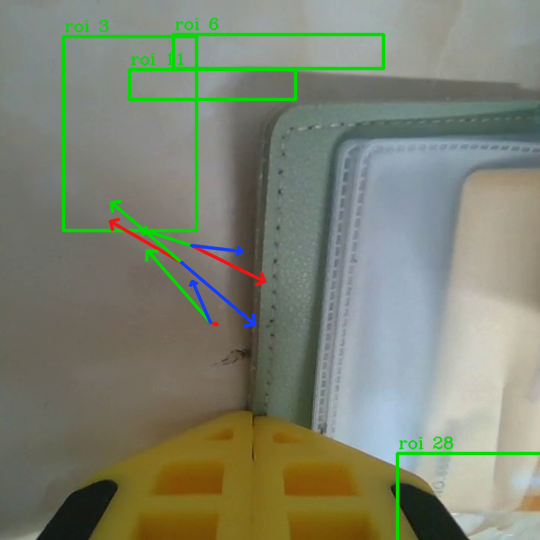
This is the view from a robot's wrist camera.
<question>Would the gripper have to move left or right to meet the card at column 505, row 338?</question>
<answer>The side of the gripper that the card at column 505, row 338 is on is the right.</answer>
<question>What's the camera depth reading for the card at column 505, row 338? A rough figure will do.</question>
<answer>The z-distance from the camera to the card at column 505, row 338 is 9 centimeters.</answer>
